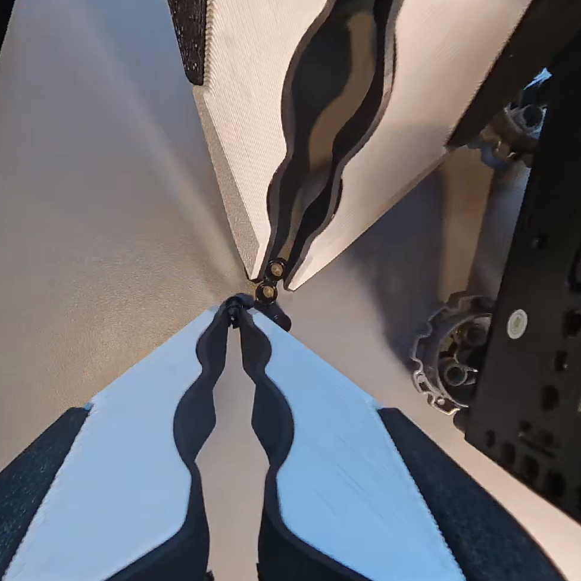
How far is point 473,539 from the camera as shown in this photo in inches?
2.70

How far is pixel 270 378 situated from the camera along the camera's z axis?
102 millimetres

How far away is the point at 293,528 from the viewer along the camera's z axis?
67 millimetres

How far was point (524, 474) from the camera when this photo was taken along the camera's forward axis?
0.109 metres

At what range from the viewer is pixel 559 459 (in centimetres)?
10.0

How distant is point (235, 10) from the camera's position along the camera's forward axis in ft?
0.357

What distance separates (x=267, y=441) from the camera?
10.6 cm

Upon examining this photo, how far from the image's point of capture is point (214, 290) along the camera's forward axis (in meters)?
0.168

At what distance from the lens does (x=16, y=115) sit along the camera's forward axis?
163 mm
